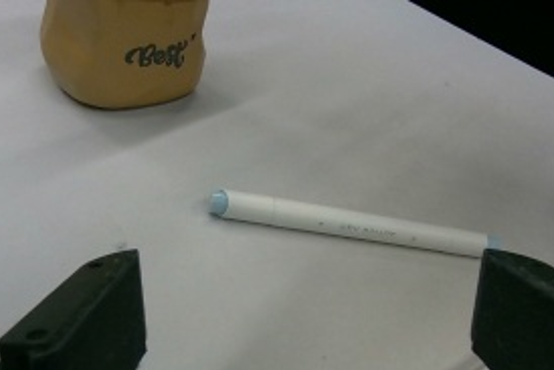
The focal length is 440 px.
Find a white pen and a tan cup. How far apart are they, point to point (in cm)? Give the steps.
White pen: pixel (241, 207), depth: about 19.2 cm
Tan cup: pixel (124, 55), depth: about 20.6 cm
Gap in the image plane: about 9.2 cm
Depth gap = 20.6 - 19.2 = 1.4 cm
Total distance = sqrt(gap in the image plane^2 + depth gap^2) = sqrt(9.2^2 + 1.4^2) = 9.3 cm
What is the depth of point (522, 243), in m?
0.243
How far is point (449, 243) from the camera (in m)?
0.216
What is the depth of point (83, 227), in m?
0.175
